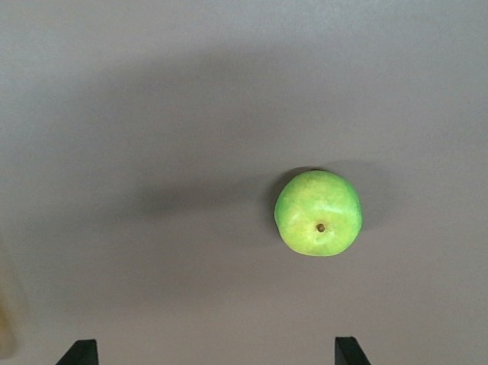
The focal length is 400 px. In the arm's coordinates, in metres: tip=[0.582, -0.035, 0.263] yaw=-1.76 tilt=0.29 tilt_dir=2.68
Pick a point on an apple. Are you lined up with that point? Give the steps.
Apple: pixel (318, 216)
Going straight down, the gripper lands at: (250, 158)
Gap right in the image ≈ 0.065 m
Gap up in the image ≈ -0.034 m
Image right, in the arm's axes = (cos(yaw), sin(yaw)) = (cos(-1.76), sin(-1.76)) = (-0.188, -0.982)
Image up, in the arm's axes = (-sin(yaw), cos(yaw)) = (0.982, -0.188)
Move = gap right * image right + gap up * image up = 0.065 * (-0.188, -0.982) + (-0.034) * (0.982, -0.188) = (-0.046, -0.057) m
New position = tip + move = (0.582, -0.035) + (-0.046, -0.057) = (0.536, -0.092) m
Length of the move = sqrt((-0.046)^2 + (-0.057)^2) = 0.073 m
Lined up (within 0.02 m)? 0.073 >= 0.02, so no
